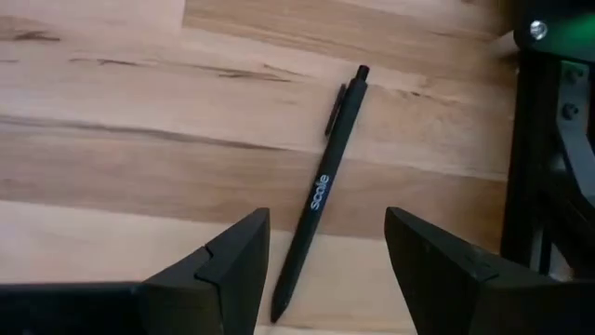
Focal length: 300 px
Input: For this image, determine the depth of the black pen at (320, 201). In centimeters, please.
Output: That's 16.3 cm.
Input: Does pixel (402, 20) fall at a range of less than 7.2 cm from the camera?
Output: No.
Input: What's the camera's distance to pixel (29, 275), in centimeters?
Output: 14.2 cm or so.
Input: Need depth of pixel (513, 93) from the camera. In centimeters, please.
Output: 19.2 cm, roughly.
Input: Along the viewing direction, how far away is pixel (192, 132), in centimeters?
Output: Roughly 15.7 cm.
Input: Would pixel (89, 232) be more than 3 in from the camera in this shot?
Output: Yes.
